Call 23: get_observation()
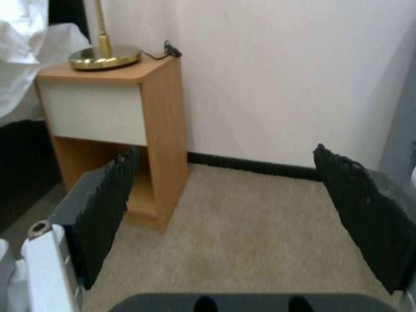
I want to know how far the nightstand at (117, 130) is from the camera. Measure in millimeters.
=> 664
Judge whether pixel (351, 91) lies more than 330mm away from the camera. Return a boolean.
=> true
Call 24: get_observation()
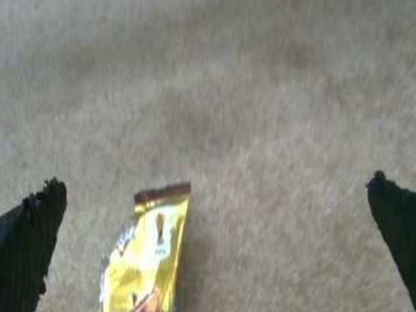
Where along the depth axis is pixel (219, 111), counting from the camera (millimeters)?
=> 368
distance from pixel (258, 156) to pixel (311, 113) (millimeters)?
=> 61
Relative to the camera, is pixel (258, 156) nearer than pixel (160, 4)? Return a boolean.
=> true
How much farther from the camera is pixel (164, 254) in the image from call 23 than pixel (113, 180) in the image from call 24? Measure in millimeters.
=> 381
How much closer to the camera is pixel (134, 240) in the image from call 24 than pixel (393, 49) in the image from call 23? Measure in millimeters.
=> 438
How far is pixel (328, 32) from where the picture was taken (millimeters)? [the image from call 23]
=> 738
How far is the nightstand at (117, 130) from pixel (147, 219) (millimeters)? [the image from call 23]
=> 285
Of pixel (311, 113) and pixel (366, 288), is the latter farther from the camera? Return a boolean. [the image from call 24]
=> false
